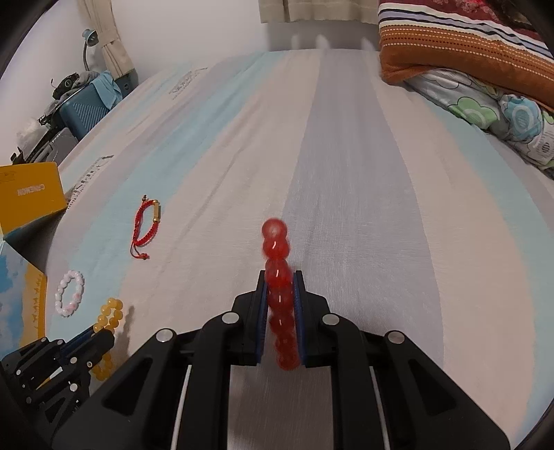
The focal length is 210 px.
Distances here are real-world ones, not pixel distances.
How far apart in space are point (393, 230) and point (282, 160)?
162 mm

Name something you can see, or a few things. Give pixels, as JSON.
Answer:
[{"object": "red bead bracelet", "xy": [277, 273]}]

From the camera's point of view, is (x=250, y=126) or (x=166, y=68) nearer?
(x=250, y=126)

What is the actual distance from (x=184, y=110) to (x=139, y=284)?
481 millimetres

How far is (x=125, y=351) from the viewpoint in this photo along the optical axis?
0.428 feet

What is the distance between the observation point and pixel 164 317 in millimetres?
152

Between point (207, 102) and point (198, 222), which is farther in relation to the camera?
point (207, 102)

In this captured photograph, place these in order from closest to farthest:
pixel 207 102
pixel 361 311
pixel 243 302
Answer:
pixel 243 302, pixel 361 311, pixel 207 102

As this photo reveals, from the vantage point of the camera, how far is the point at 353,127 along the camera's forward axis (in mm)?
311

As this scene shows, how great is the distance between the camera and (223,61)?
70.2 centimetres

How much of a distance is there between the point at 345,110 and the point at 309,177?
0.218m

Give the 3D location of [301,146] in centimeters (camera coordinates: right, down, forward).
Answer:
(2.6, -11.1, 28.5)

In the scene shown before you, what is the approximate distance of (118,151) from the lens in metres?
0.400

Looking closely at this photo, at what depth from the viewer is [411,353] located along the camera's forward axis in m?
0.052

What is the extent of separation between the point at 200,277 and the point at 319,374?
126mm

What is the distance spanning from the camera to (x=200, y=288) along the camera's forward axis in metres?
0.169

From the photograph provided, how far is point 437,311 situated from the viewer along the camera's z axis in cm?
13.1

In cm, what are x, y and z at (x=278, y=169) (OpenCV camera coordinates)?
(-0.5, -6.9, 25.6)
